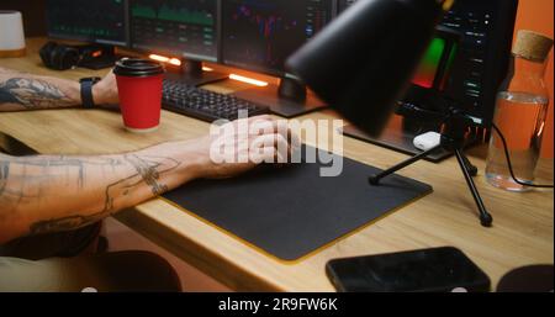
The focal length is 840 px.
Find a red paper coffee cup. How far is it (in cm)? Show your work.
Pixel: (139, 93)
Opposite edges: (136, 59), (143, 131)
Size in pixels = √((143 - 136)² + (131 - 59)²) = 72 px
Actual size ≈ 10.5 cm
Depth = focal length · actual size / size in pixels = 840 · 10.5 / 72 = 122.5 cm
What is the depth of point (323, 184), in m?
1.09
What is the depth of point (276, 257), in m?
0.93
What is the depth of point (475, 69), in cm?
119.5
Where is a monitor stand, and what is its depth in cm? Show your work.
Pixel: (403, 137)
Opposite edges: (343, 130), (475, 143)
Size in pixels = √((475 - 343)² + (143 - 130)²) = 133 px
Actual size ≈ 19.9 cm
Depth = focal length · actual size / size in pixels = 840 · 19.9 / 133 = 125.7 cm
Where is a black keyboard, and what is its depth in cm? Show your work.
Pixel: (205, 102)
Opposite edges: (163, 95), (267, 112)
Size in pixels = √((267 - 163)² + (112 - 95)²) = 105 px
Actual size ≈ 17.0 cm
Depth = focal length · actual size / size in pixels = 840 · 17.0 / 105 = 136.0 cm
